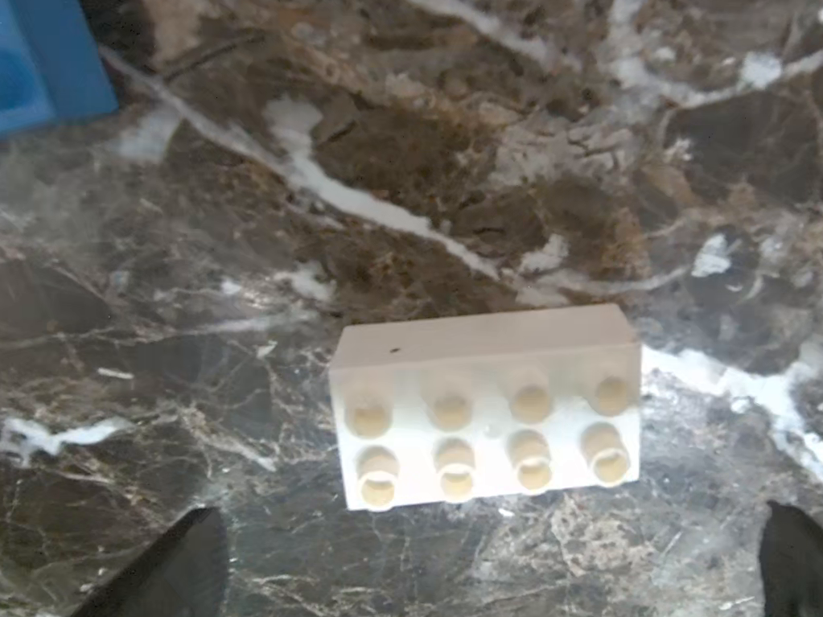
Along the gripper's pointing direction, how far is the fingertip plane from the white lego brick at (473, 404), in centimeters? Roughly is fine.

2 centimeters

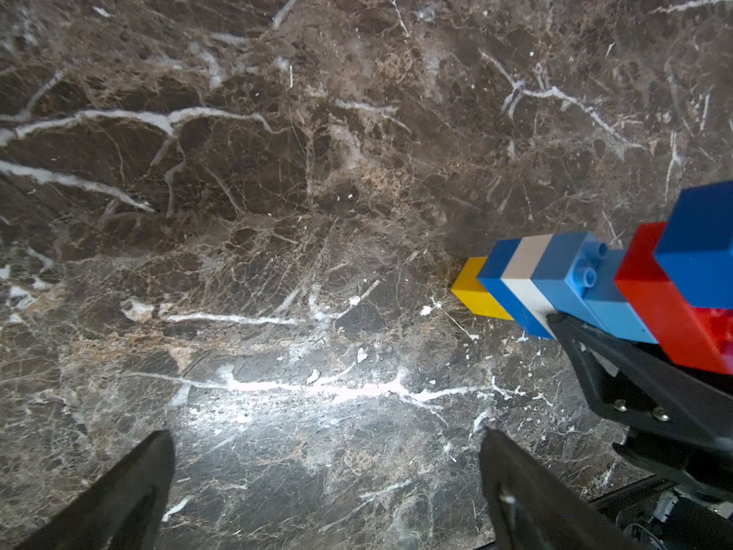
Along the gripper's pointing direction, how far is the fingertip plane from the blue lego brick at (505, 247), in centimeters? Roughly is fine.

13 centimeters

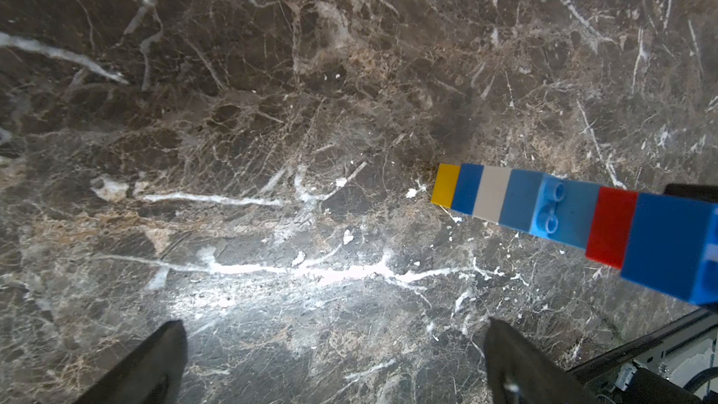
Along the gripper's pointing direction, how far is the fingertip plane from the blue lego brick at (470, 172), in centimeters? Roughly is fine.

12 centimeters

